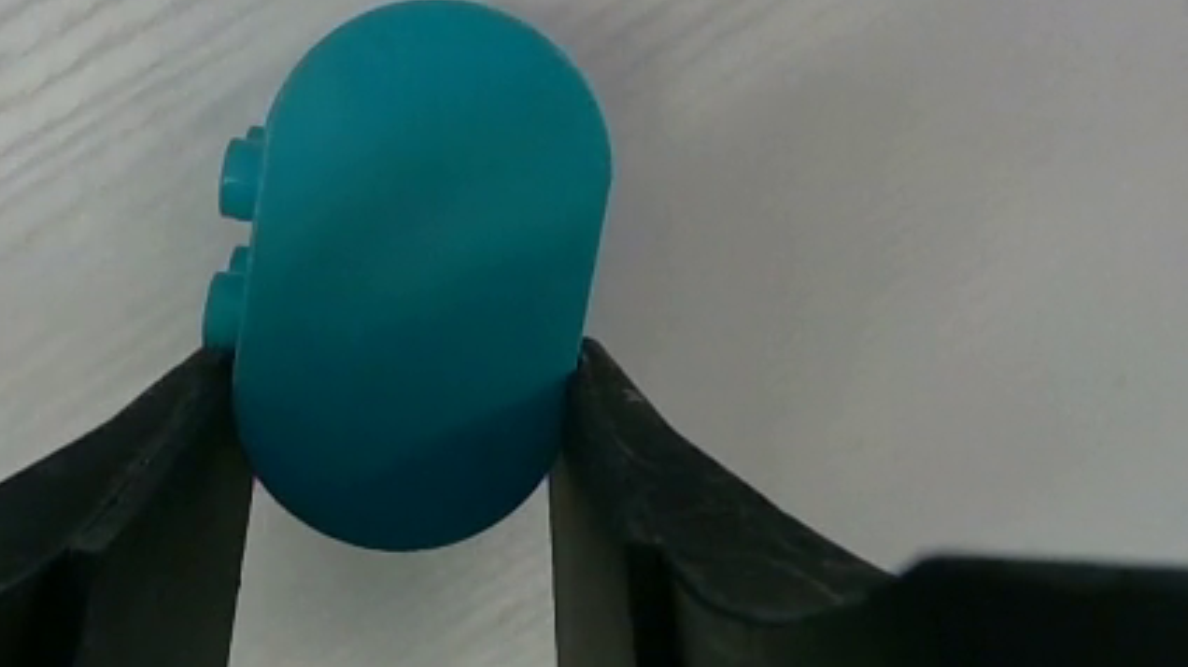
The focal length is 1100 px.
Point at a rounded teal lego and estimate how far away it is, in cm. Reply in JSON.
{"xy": [421, 183], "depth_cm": 12.0}
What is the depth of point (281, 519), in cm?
16.7
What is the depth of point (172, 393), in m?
0.120
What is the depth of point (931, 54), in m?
0.159
